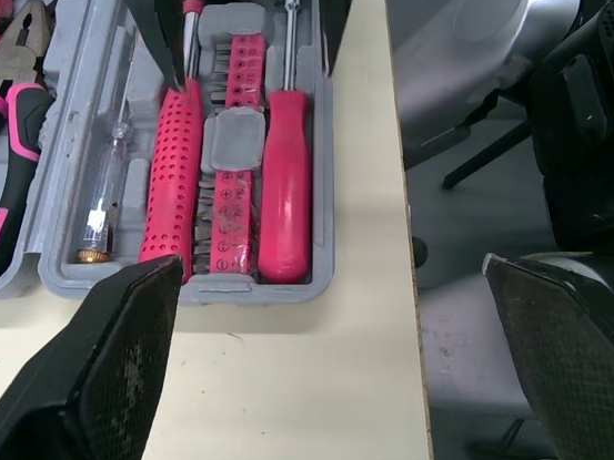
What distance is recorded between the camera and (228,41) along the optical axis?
221 millimetres

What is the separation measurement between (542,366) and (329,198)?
113mm

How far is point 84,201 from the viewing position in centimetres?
18.8

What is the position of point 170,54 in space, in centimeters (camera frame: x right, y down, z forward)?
(-4.6, -6.0, 14.8)

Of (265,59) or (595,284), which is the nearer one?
(595,284)

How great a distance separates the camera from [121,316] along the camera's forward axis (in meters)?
0.07

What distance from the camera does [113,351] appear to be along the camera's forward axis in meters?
0.06

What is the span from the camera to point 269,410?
0.566ft

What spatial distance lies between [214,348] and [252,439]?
0.04m

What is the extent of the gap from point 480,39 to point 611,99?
125 mm

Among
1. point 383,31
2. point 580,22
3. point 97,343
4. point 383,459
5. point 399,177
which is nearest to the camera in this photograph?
point 97,343

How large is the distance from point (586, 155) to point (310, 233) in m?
0.17

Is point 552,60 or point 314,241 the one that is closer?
point 314,241

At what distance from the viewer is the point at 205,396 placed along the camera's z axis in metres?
0.17

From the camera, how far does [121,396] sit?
0.07 m

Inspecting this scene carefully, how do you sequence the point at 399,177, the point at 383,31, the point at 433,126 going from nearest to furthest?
1. the point at 399,177
2. the point at 383,31
3. the point at 433,126

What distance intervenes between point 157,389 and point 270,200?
0.11 m

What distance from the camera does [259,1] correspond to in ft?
0.79

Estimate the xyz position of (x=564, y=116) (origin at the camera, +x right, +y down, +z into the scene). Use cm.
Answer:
(14.8, -6.5, 25.1)

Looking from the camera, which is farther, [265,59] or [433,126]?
[433,126]

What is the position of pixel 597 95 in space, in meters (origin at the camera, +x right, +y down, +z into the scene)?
(0.153, -0.071, 0.231)

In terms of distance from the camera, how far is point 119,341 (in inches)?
2.62

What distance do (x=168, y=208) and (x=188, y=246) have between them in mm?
18
